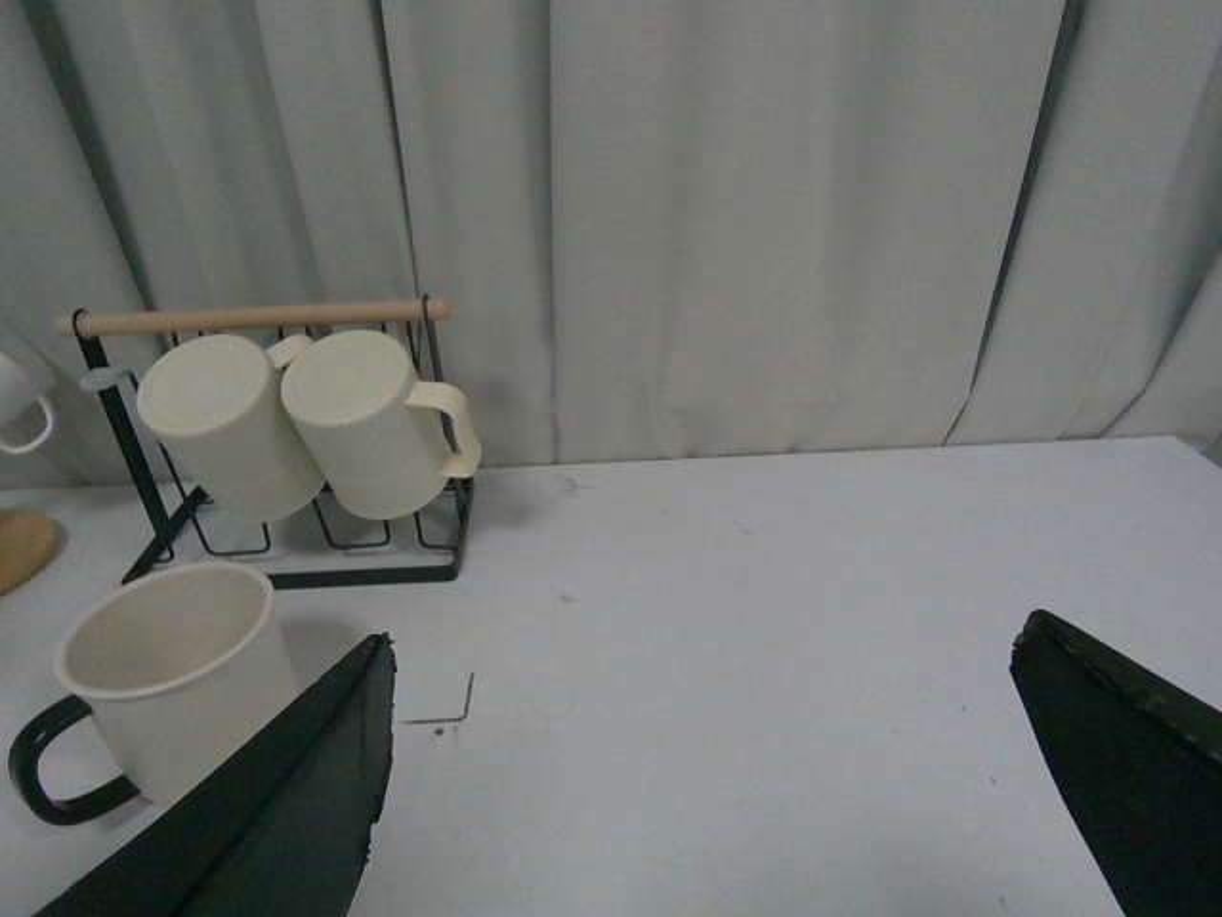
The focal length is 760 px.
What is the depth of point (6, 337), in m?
0.53
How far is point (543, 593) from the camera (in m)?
0.51
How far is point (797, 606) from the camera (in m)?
0.49
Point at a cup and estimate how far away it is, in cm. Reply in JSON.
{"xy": [367, 415], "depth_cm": 41.9}
